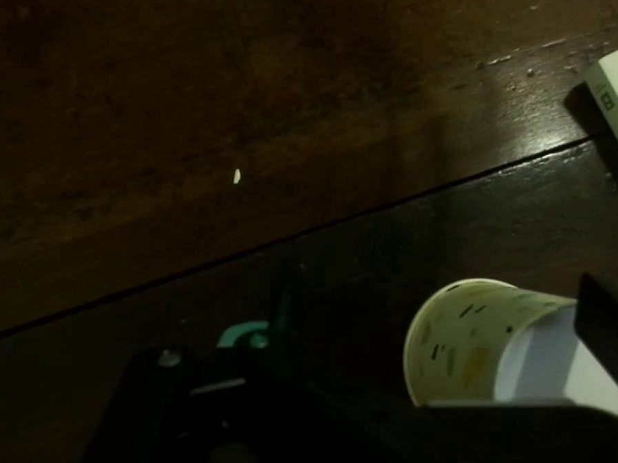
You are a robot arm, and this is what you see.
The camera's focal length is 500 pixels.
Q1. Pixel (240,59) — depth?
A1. 12 inches from the camera.

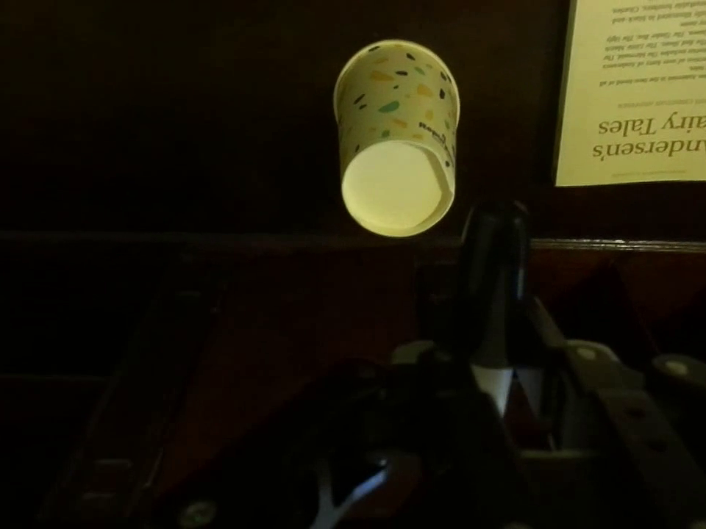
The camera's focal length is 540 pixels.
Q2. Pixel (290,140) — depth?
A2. 15 inches from the camera.

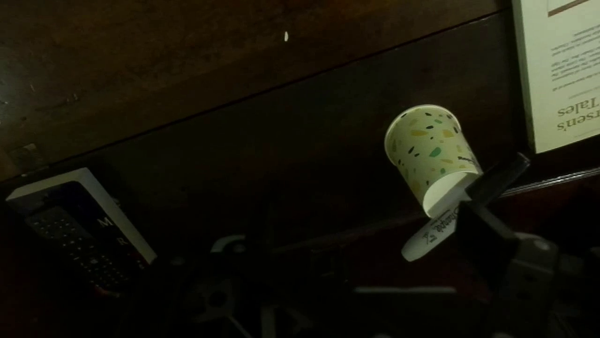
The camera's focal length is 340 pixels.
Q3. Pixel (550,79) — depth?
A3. 13 inches from the camera.

